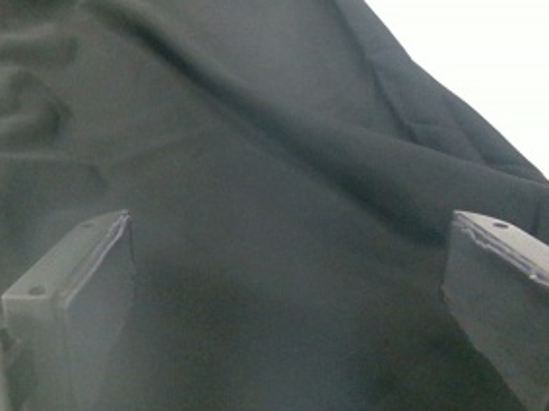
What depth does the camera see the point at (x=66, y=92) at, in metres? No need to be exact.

0.19 metres

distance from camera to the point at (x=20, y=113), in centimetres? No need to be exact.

18 centimetres

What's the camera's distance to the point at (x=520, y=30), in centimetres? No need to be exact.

20 centimetres

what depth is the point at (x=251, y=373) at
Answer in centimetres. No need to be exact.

11 centimetres

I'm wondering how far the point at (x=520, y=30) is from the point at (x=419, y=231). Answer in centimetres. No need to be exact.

12 centimetres

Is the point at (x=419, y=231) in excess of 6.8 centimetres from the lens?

Yes

